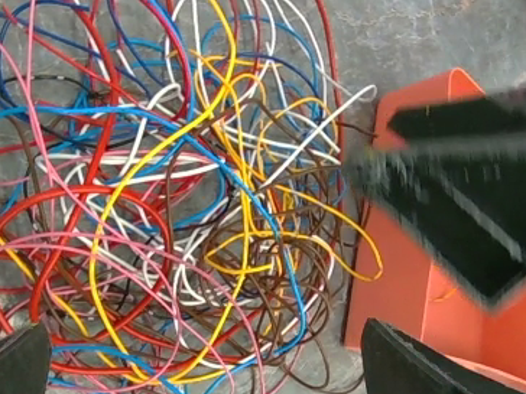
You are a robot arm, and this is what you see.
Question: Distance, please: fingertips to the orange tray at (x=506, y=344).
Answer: 409mm

